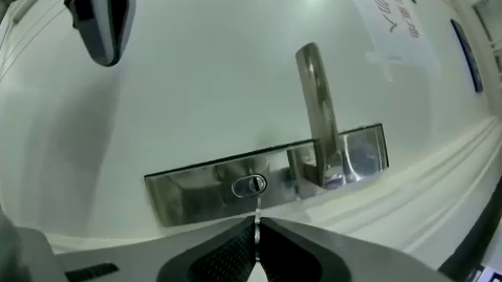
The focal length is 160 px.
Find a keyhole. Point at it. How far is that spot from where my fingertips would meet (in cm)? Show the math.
Where the fingertips would meet: pixel (247, 219), depth ≈ 10.7 cm
Keyhole: pixel (254, 185), depth ≈ 18.3 cm
Forward = object depth - fingertip depth = 18.3 - 10.7 = 7.6 cm
Right of the fingertips ≈ 0.3 cm
Down from the fingertips ≈ -0.5 cm
Straight-line distance = √(forward² + right² + down²) = √(7.6² + 0.3² + (-0.5)²) = 7.6 cm
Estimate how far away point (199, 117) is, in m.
0.190
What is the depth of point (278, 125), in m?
0.196
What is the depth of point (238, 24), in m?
0.193
